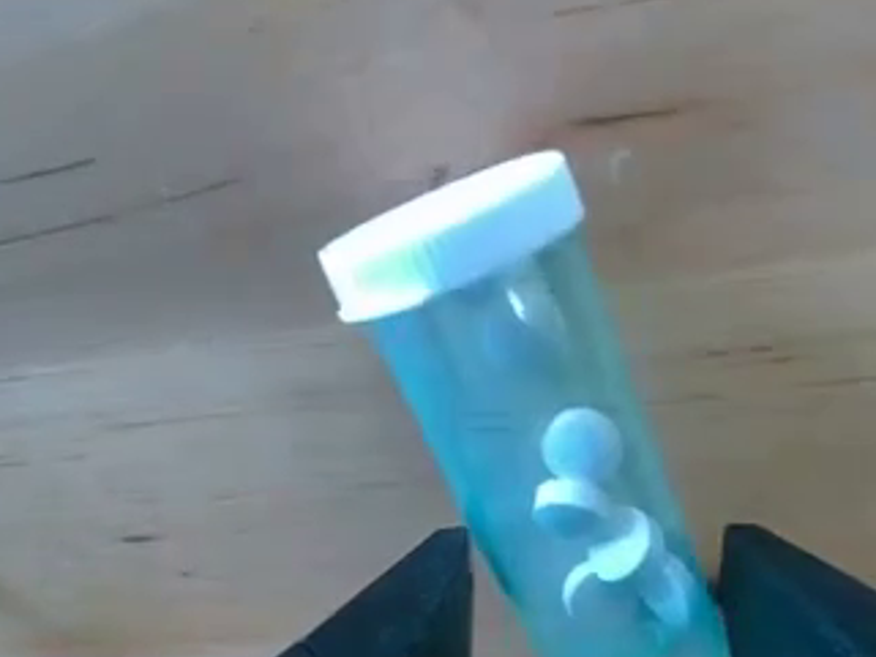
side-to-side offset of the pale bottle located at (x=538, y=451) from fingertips left: 0.9 centimeters
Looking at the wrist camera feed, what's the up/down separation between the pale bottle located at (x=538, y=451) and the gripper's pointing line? up: 1.9 centimeters
